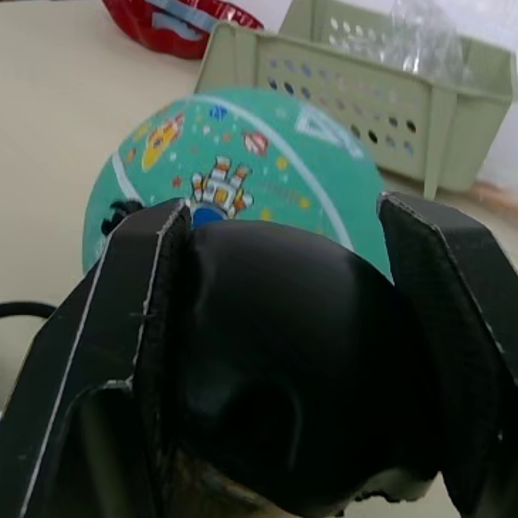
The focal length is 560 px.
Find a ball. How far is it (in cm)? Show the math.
Position in the image: (244, 152)
Edge pixels: (98, 177), (384, 184)
Size in the image = √((384 − 98)² + (184 − 177)²) = 286 px
True size ≈ 14.3 cm
Depth = focal length × true size ÷ size in the image = 560 × 14.3 ÷ 286 = 28.0 cm
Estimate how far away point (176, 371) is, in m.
0.068
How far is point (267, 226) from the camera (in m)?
0.088
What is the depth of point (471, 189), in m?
0.541
